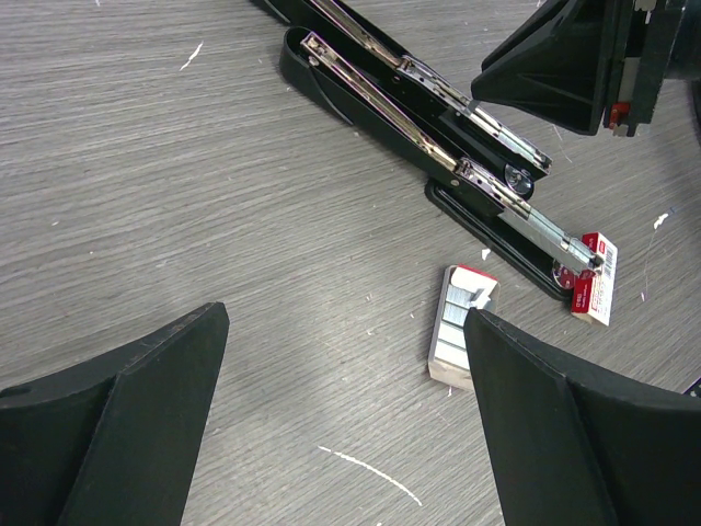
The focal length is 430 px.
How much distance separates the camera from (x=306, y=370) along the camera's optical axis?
0.253 m

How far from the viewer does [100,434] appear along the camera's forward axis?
7.4 centimetres

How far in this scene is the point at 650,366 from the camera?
0.380 metres

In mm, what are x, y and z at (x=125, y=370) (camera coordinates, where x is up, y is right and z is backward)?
(-21, -45, -86)

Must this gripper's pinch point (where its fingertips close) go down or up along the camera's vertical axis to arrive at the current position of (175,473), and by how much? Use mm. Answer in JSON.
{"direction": "down", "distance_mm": 35}

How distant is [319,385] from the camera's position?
255 millimetres

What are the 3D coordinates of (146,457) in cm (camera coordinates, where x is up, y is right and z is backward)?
(-4.1, -4.4, -9.1)

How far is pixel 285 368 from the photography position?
0.248 meters

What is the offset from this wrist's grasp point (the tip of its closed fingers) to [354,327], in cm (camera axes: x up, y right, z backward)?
(-2.2, 0.4, -12.1)

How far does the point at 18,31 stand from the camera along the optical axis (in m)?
0.224

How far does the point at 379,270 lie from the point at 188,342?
18.3 centimetres

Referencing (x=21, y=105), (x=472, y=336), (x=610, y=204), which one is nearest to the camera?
(x=472, y=336)

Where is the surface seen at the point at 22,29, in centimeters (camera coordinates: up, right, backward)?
(12.4, -17.3, -22.5)

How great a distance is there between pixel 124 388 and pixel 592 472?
8.5 cm

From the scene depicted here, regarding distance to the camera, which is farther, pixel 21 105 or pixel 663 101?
pixel 663 101

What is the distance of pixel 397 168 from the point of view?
307 mm

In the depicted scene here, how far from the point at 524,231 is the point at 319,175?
15.5 cm

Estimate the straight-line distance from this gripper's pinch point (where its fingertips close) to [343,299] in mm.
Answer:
122

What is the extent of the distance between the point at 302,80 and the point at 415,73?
3.11 inches

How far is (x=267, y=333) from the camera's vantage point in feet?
0.812

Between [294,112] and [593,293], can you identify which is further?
[593,293]

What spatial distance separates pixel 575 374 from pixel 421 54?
0.313 meters

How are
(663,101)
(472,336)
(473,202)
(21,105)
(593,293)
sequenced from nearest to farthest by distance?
1. (472,336)
2. (21,105)
3. (473,202)
4. (593,293)
5. (663,101)

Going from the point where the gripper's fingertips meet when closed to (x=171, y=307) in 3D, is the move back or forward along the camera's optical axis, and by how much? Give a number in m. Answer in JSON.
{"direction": "forward", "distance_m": 0.080}

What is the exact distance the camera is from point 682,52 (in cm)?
18.2

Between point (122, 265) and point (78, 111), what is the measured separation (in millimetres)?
87

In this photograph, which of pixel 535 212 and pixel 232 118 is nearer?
pixel 232 118
